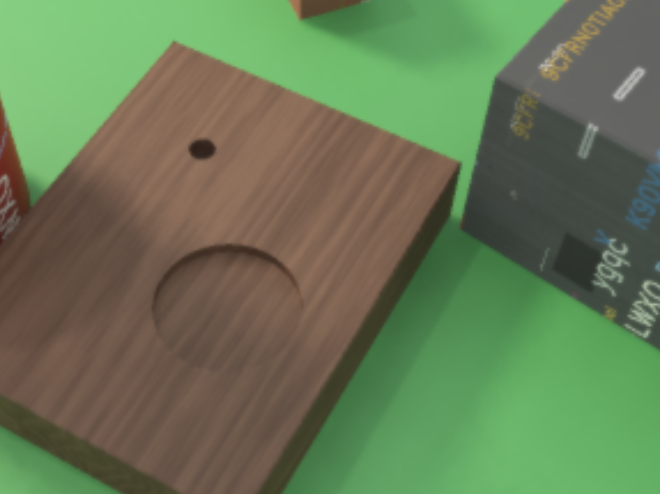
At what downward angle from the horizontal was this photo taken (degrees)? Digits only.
55

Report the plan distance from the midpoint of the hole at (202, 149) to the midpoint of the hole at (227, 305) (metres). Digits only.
0.054

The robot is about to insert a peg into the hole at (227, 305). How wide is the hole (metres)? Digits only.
0.040

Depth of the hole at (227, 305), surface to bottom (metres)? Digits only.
0.004

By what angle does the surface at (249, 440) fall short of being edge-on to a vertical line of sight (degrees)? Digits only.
90

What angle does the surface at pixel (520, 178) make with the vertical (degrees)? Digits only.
0

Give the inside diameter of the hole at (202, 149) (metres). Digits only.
0.008

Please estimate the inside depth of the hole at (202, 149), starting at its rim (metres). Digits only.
0.006

